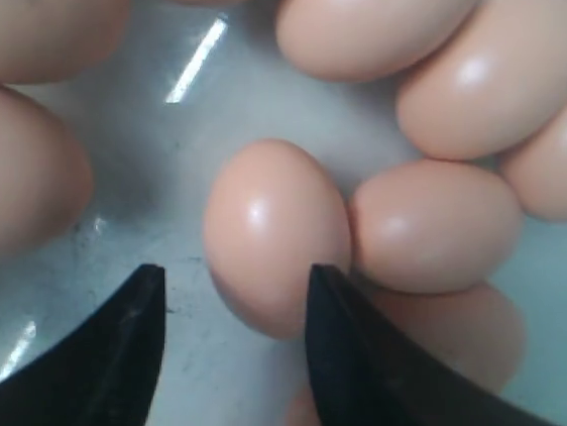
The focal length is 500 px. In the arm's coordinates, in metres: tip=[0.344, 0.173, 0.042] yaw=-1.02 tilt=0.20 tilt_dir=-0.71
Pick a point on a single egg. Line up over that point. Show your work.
Single egg: at (275, 233)
Going straight down, the gripper lands at: (234, 284)
Gap right in the image ≈ 0.011 m
Gap up in the image ≈ 0.013 m
Image right, in the arm's axes = (cos(yaw), sin(yaw)) = (cos(-1.02), sin(-1.02)) = (0.523, -0.852)
Image up, in the arm's axes = (-sin(yaw), cos(yaw)) = (0.852, 0.523)
Move = gap right × image right + gap up × image up = 0.011 × (0.523, -0.852) + 0.013 × (0.852, 0.523) = (0.017, -0.003) m
Goal = tip + move = (0.344, 0.173) + (0.017, -0.003) = (0.361, 0.170) m
Distance to move = √(0.017² + (-0.003)²) = 0.017 m
Lined up before the move (within 0.02 m)? 0.017 < 0.02, so yes
